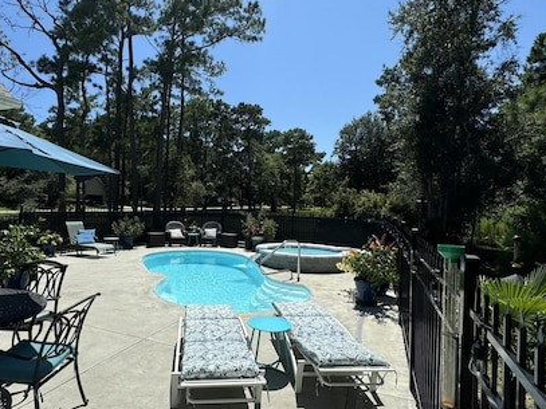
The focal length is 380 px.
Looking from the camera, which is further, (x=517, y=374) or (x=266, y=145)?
(x=266, y=145)

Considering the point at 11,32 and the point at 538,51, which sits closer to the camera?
the point at 538,51

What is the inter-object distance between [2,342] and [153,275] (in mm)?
4174

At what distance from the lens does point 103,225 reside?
1560 cm

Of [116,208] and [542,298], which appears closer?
[542,298]

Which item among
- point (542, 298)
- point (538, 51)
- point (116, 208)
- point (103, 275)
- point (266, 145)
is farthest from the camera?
point (266, 145)

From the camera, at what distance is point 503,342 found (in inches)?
59.4

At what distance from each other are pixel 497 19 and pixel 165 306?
16.5 m

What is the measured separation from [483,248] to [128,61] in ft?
58.4

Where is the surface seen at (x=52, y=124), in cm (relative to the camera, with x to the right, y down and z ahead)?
(-1413, -515, 2345)

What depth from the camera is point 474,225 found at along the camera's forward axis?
16618mm

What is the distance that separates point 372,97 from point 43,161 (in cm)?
1795

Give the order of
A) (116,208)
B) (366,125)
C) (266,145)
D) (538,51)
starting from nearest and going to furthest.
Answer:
(538,51) → (116,208) → (366,125) → (266,145)

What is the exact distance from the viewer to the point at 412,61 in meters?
16.0

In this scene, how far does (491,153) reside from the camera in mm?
16013

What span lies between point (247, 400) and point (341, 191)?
18325mm

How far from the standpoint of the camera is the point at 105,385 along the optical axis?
3524mm

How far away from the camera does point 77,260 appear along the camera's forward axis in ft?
33.1

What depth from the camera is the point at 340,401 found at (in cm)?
362

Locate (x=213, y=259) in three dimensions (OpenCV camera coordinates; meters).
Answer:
(-1.99, 1.80, 12.58)

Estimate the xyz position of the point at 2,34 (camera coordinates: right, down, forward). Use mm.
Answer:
(-12765, -8011, 16947)

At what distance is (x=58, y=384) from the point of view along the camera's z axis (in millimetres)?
3517

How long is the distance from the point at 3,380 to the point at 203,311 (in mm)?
2157
